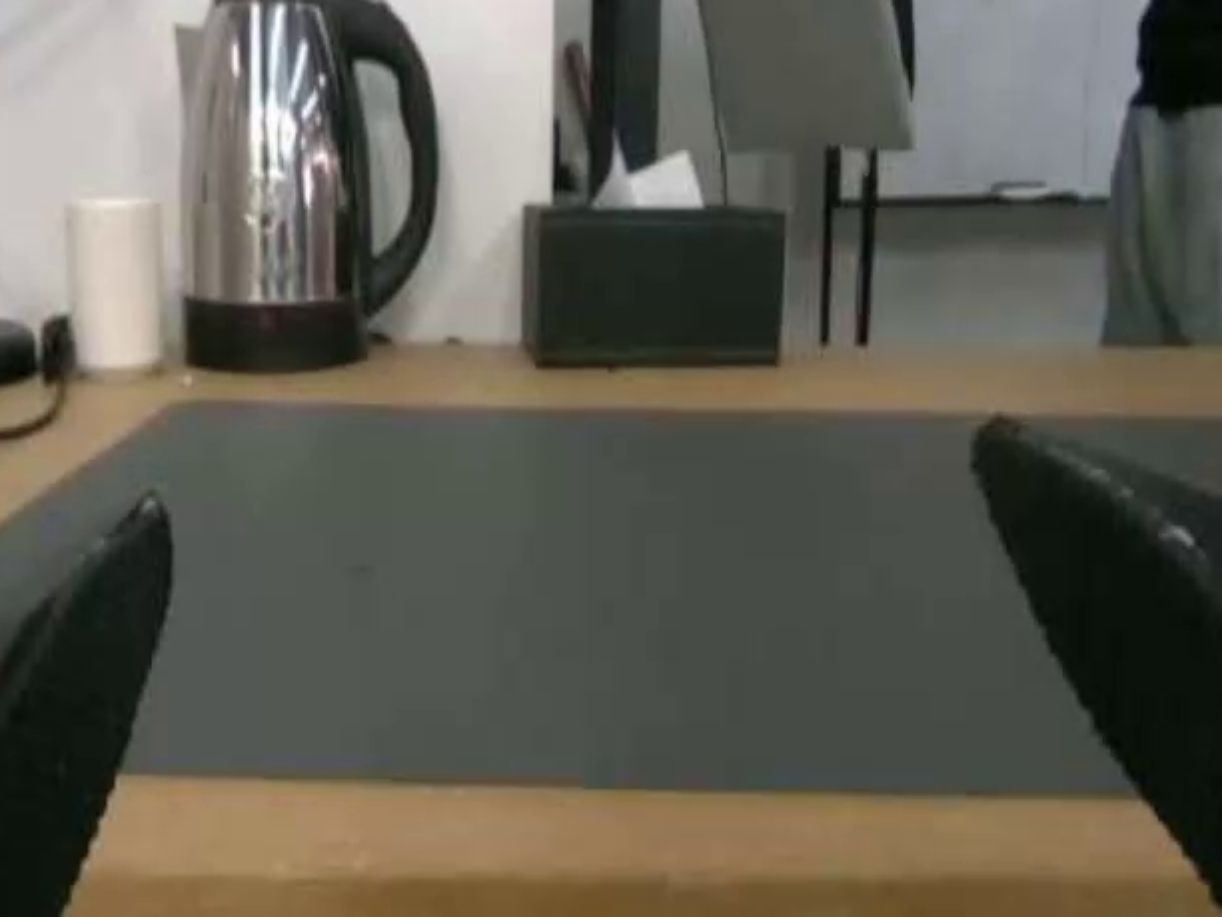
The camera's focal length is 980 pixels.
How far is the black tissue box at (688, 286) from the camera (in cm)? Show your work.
True span ≈ 20.7 cm
Edges: (524, 286), (783, 286)
Apparent span = 783 − 524 = 259 px
Depth = focal length × true span / apparent span = 980 × 20.7 / 259 = 78.3 cm
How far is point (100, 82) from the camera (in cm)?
87.3
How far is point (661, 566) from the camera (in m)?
0.385
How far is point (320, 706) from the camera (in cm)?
28.1
